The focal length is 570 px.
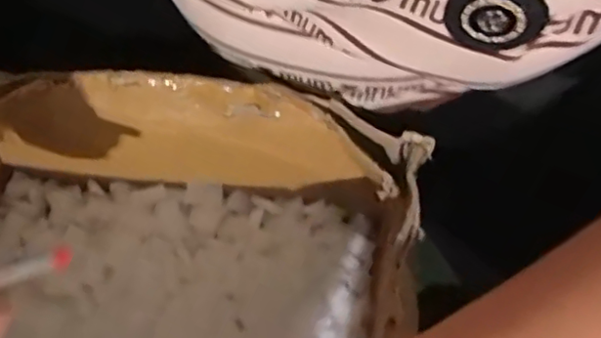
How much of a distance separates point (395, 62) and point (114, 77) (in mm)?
179

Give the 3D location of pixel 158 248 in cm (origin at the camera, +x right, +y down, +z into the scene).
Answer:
(-11.3, 6.3, 43.7)

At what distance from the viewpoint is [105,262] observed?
42.3 cm

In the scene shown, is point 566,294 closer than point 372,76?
Yes

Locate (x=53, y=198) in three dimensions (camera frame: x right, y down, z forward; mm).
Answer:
(-211, 24, 454)

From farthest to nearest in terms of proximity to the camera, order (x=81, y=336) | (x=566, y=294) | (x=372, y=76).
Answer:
(x=81, y=336)
(x=372, y=76)
(x=566, y=294)

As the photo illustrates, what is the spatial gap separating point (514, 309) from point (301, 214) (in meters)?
0.21

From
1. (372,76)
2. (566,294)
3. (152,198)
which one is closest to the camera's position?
(566,294)

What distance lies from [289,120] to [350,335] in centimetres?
17.4

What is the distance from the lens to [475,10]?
0.23 meters

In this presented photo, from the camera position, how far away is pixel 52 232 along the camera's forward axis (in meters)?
0.43

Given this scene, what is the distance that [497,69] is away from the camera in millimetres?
264

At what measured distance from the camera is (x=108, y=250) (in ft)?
1.40

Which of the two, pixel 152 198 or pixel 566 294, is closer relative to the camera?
pixel 566 294

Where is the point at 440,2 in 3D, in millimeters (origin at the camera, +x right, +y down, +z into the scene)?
(49, -61, 237)

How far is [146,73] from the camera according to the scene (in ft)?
1.20

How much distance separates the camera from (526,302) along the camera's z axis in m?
0.28

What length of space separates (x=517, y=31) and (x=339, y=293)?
10.58 inches

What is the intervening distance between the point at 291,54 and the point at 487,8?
0.474 feet

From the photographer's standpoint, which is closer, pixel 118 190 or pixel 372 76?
pixel 372 76

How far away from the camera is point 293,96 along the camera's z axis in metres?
0.37

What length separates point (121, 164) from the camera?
42.8cm

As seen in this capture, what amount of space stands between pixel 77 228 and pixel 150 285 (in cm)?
7.7
